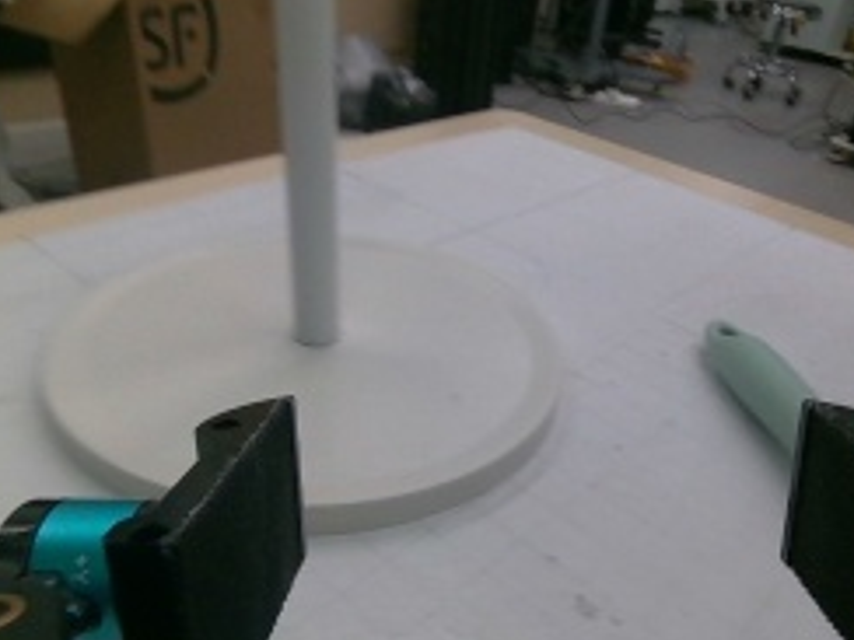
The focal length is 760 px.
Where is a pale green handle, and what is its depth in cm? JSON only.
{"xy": [764, 382], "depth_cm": 31.5}
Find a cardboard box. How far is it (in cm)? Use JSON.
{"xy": [166, 75], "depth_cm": 162.6}
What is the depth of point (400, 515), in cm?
25.3
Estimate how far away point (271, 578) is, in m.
0.092
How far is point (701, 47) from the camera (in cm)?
436.2
